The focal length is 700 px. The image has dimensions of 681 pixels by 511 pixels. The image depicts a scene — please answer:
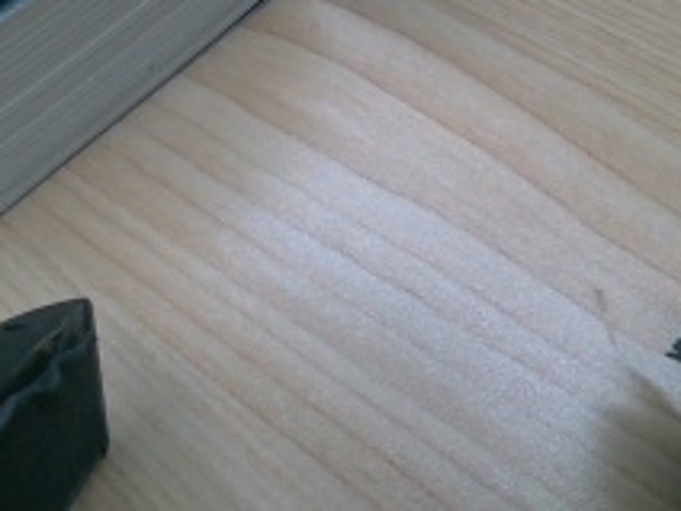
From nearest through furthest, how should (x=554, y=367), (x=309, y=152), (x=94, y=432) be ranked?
(x=94, y=432) < (x=554, y=367) < (x=309, y=152)

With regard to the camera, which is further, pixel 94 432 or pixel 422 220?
pixel 422 220

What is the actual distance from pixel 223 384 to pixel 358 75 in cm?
6.7

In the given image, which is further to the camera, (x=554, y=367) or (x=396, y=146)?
(x=396, y=146)

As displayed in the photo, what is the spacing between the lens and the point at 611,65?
0.456ft

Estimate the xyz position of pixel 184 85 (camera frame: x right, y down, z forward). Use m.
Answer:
(-0.030, -0.033, 0.135)

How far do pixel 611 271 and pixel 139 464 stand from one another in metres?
0.08

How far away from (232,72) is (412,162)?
40mm

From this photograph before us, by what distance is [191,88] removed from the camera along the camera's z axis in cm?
13.5

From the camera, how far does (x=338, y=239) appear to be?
0.12 metres

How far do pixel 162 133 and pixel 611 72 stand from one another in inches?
3.44

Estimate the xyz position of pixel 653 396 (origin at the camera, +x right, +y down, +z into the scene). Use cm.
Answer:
(4.7, 2.1, 10.5)

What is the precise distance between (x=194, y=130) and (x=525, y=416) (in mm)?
76

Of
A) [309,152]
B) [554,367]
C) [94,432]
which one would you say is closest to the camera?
[94,432]

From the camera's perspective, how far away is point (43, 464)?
0.07 m

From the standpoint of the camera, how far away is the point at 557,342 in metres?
0.11

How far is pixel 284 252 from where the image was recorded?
11.7cm

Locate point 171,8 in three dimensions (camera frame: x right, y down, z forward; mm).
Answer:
(-30, -43, 123)

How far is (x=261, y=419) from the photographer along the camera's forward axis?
102 millimetres

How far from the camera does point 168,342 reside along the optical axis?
108 millimetres

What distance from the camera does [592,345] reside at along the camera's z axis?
0.356 feet

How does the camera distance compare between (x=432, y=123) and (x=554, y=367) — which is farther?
(x=432, y=123)

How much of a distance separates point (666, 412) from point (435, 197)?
0.165 ft
